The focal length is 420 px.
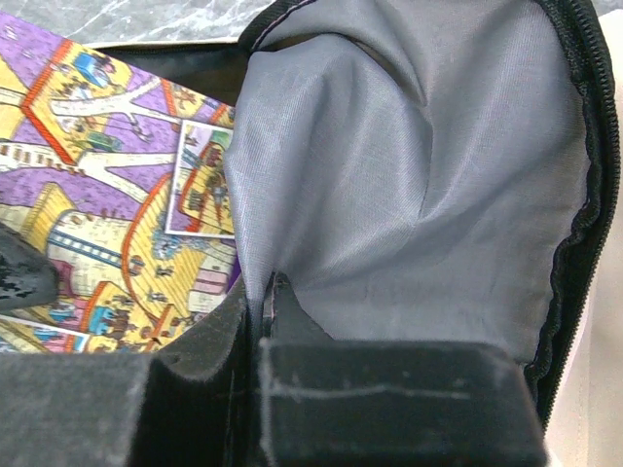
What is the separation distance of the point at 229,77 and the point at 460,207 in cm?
10.6

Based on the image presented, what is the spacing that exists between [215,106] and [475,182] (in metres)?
0.095

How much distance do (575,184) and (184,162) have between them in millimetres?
143

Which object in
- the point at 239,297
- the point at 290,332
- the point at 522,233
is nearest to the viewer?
the point at 290,332

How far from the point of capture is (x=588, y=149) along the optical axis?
158 mm

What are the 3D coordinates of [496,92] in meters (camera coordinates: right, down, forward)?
(0.062, -0.048, 0.146)

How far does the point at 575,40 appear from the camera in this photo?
14.5 cm

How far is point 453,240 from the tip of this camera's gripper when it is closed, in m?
0.071

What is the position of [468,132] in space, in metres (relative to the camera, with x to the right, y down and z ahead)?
(0.054, -0.035, 0.149)

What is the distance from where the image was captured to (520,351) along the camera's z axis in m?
0.173

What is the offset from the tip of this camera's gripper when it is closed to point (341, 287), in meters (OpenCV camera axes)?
(0.027, 0.002, 0.008)

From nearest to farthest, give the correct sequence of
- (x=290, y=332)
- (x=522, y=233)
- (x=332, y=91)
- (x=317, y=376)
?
(x=317, y=376) < (x=290, y=332) < (x=332, y=91) < (x=522, y=233)

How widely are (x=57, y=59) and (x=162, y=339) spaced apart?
9.1cm

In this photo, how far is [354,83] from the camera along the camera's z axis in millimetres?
150

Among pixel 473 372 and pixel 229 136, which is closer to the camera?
pixel 473 372

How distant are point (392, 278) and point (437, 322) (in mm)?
27

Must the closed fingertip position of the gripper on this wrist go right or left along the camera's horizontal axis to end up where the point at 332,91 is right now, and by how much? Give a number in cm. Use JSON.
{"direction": "right", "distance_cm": 2.3}

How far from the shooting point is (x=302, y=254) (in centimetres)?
14.4

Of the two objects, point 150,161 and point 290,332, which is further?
point 150,161

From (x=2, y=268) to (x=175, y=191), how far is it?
53mm

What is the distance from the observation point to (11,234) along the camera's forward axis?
10.5cm

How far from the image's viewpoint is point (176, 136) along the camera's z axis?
5.27 inches

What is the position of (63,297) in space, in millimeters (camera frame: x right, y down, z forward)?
(-75, 19, 122)

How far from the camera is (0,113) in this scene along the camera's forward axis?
104 millimetres

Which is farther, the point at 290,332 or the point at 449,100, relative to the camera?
the point at 449,100

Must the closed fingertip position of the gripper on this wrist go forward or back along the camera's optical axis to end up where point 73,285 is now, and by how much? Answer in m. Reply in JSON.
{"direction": "back", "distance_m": 0.026}

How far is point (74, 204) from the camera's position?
11.9 cm
